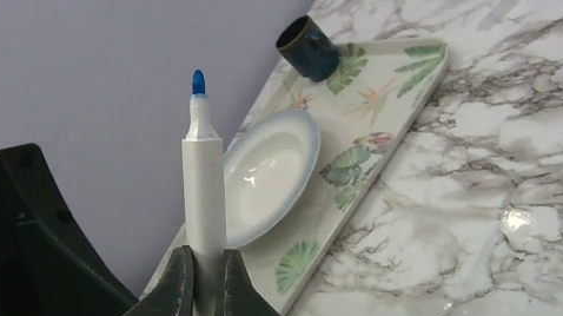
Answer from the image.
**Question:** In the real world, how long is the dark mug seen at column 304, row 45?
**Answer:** 95 mm.

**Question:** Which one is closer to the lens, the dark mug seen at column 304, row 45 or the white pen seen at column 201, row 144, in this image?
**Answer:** The white pen.

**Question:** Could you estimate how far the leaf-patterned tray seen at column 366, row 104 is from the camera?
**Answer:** 574 mm.

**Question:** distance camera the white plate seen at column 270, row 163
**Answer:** 640 mm.

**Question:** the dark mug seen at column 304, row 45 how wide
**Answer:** 59 mm.

